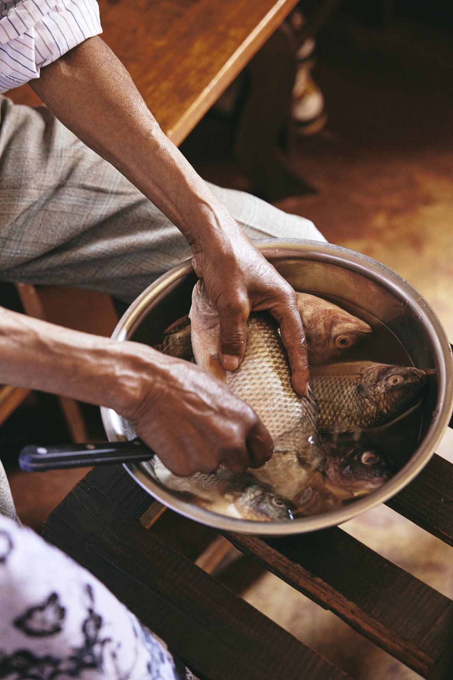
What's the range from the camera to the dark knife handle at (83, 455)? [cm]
66.7 centimeters
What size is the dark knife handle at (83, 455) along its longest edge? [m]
0.115 meters
